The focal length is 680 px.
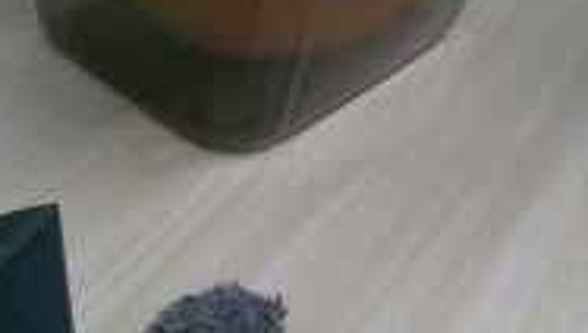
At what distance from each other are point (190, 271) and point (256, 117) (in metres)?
0.067

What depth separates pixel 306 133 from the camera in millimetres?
287

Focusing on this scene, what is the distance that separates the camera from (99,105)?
275mm

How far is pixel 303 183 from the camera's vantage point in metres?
0.263

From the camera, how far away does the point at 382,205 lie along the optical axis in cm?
26.1

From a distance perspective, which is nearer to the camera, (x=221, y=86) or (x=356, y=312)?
(x=356, y=312)

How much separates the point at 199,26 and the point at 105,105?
6.3 centimetres

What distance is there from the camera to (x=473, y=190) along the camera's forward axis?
11.01 inches

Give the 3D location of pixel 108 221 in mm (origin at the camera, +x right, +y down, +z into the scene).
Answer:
(-61, 18, 230)

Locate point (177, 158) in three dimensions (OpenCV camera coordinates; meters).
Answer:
(-0.043, -0.003, 0.260)

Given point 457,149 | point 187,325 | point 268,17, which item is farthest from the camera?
point 457,149

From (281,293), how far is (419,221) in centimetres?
6.8

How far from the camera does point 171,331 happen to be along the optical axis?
0.558 feet

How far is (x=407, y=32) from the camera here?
320 mm

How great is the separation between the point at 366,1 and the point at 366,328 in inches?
4.90

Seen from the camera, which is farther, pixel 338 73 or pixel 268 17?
pixel 338 73

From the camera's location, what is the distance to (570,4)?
449 mm

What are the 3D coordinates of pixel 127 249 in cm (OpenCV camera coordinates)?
(-5.3, 2.7, 22.2)

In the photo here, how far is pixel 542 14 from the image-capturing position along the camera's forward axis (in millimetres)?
428

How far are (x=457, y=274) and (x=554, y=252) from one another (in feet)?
0.154

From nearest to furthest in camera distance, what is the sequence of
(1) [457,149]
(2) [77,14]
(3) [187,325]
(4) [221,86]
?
1. (3) [187,325]
2. (4) [221,86]
3. (2) [77,14]
4. (1) [457,149]

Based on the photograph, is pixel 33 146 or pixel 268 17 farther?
pixel 33 146

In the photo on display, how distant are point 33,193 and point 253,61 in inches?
3.41
